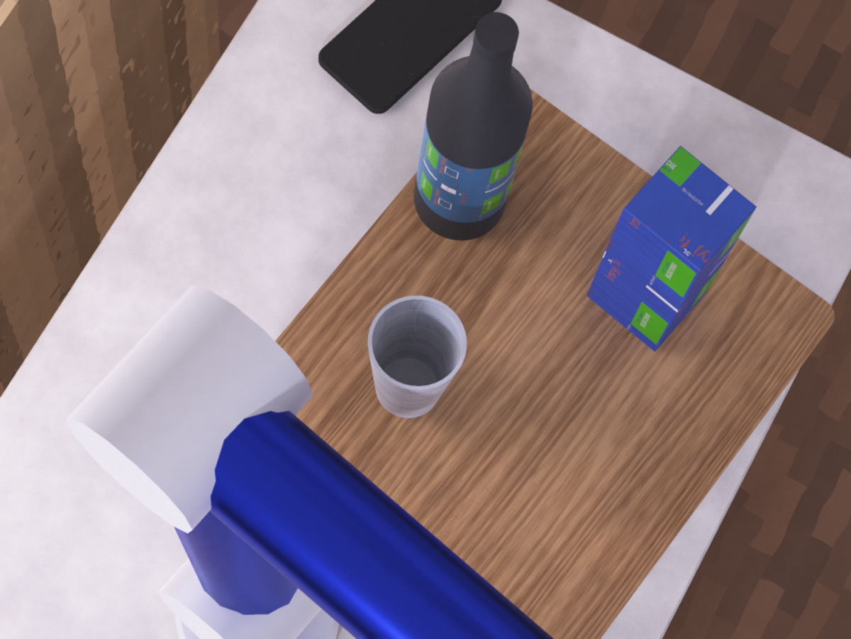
Would you say the bottle @ <474, 135> lies more than 3 metres from where the camera is?
no
What is the distance between the camera and the surface at <709, 170> (meters)? Digits only.
1.55
what depth is the cup @ <415, 353> at
Report lengths in meters. Digits only.
1.67
In this picture, how far from the camera is the surface at <17, 30> (meters)? Digits only.
1.67
